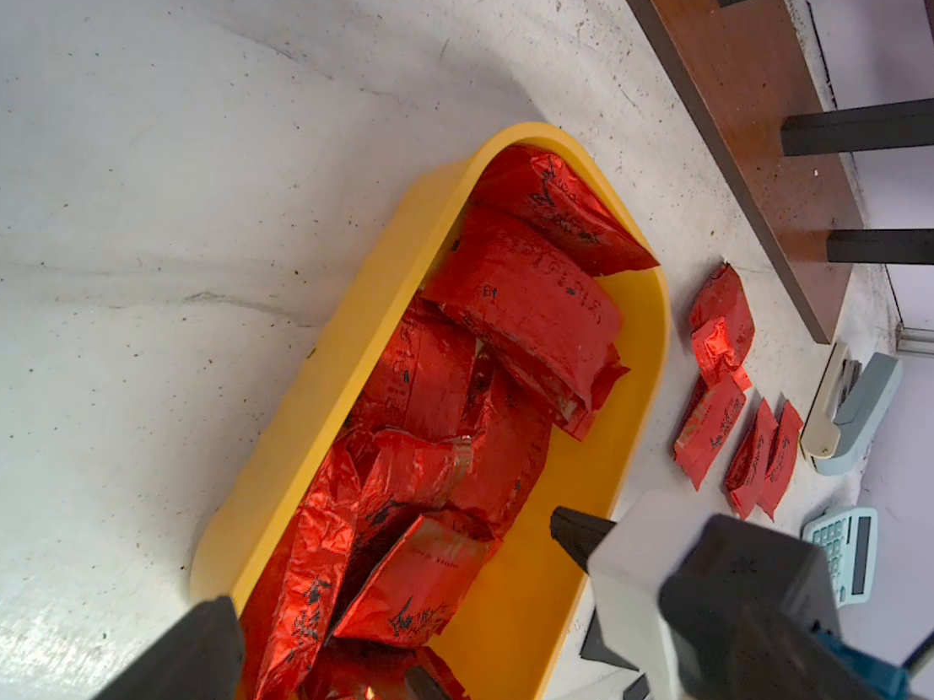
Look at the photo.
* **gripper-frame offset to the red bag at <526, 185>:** Right by 0.6 in, up by 0.9 in, forward by 7.2 in
